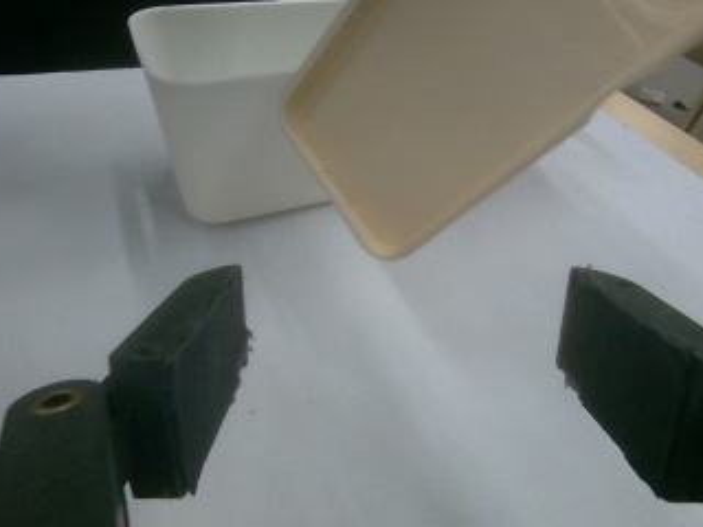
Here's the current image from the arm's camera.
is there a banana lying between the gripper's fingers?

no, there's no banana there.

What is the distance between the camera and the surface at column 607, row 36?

13.3 cm

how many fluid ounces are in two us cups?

there are 16 us fluid ounces in two us cups.

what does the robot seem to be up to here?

maybe handling plastic containers

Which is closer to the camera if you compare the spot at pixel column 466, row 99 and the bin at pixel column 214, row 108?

the spot at pixel column 466, row 99

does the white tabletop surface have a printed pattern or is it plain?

it's plain, with no printed pattern on it.

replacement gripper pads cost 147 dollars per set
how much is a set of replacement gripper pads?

a set costs 147 dollars.

